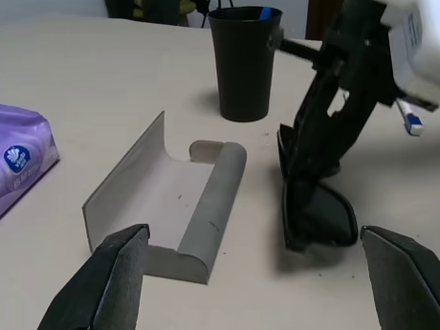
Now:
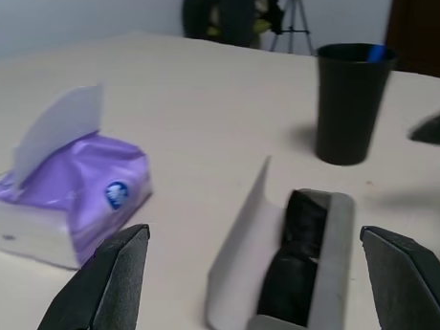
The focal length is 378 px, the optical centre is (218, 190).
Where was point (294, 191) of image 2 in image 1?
[191, 144]
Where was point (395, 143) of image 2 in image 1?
[293, 100]
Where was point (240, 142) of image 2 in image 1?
[150, 109]
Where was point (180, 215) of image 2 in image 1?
[86, 176]
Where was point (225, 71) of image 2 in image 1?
[141, 47]
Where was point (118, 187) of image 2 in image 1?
[17, 151]
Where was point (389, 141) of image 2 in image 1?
[288, 99]
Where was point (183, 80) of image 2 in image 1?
[98, 57]
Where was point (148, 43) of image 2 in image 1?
[65, 24]
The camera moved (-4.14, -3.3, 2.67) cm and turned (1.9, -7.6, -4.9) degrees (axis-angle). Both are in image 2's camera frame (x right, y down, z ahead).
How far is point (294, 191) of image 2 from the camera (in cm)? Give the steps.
Same point in image 1: (191, 144)
Lens distortion: small
Without the rotation = (191, 144) rotated by (-1.9, 7.6, 4.9) degrees = (245, 157)
Parallax in x = 245 - 294 = -49 px
Pixels from centre = 245 - 218 = 27 px
Depth = (focal length · move right - pixels from centre · move ahead) / parallax = (378 · (-4.14) - 27 · 2.67) / (-49) = (-1564.92 - 72.09) / (-49) = -1637.01 / (-49) = 33.4 cm
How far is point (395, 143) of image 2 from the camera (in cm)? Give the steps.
Same point in image 1: (293, 100)
Lens distortion: small
Without the rotation = (293, 100) rotated by (-1.9, 7.6, 4.9) degrees = (353, 119)
Parallax in x = 353 - 395 = -42 px
Pixels from centre = 353 - 218 = 135 px
Depth = (focal length · move right - pixels from centre · move ahead) / parallax = (378 · (-4.14) - 135 · 2.67) / (-42) = (-1564.92 - 360.45) / (-42) = -1925.37 / (-42) = 45.8 cm
